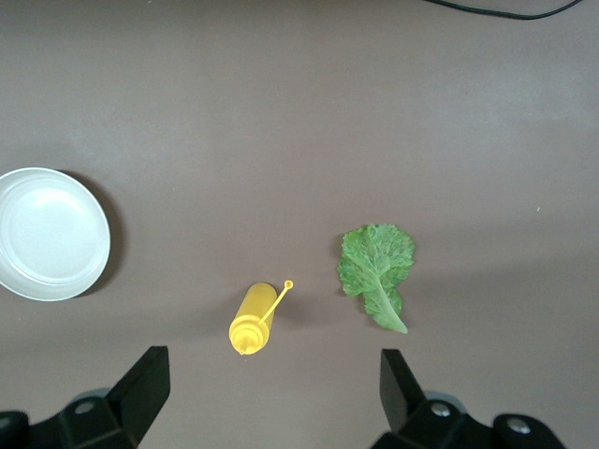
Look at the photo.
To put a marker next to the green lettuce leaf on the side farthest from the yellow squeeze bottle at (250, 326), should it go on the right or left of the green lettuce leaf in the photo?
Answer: right
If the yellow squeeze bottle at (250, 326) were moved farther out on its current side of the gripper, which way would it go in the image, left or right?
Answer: left
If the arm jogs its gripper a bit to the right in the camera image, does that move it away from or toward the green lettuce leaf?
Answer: toward
